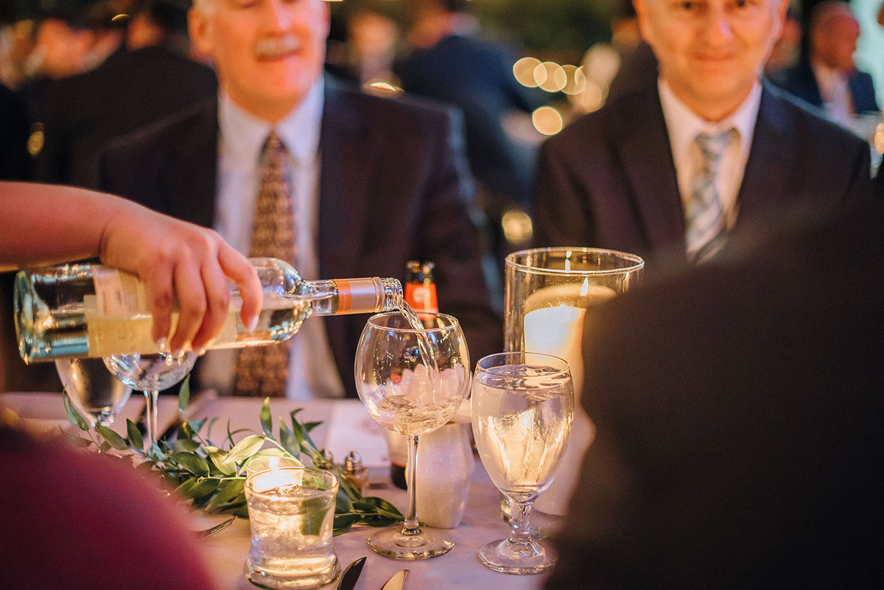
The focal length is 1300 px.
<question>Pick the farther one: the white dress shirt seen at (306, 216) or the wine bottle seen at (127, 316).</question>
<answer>white dress shirt</answer>
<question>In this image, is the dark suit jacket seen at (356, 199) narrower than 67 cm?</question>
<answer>Yes.</answer>
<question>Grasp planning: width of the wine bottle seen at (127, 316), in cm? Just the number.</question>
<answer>6.4</answer>
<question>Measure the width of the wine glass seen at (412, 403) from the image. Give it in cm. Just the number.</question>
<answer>7.6</answer>
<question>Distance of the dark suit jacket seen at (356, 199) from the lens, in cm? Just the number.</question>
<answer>162.8</answer>
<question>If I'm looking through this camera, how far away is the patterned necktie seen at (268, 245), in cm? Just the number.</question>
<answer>160.1</answer>
